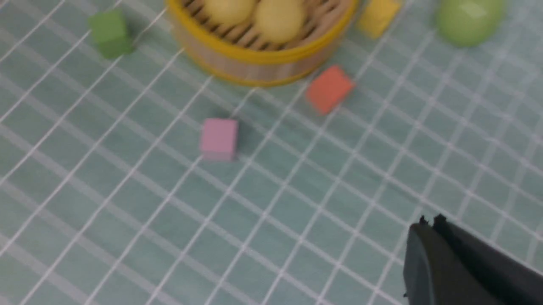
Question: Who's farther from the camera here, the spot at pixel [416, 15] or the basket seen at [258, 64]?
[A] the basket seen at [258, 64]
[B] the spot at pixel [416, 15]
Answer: [B]

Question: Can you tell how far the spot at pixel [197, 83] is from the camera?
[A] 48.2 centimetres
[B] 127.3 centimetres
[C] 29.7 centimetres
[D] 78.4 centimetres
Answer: [A]

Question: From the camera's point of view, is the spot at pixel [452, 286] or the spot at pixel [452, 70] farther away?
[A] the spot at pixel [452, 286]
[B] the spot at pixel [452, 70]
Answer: [B]

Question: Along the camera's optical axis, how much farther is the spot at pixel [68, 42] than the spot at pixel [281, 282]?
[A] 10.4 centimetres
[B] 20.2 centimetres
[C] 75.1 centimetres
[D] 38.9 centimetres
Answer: [A]

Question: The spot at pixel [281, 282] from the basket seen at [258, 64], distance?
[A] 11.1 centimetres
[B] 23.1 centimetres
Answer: [B]

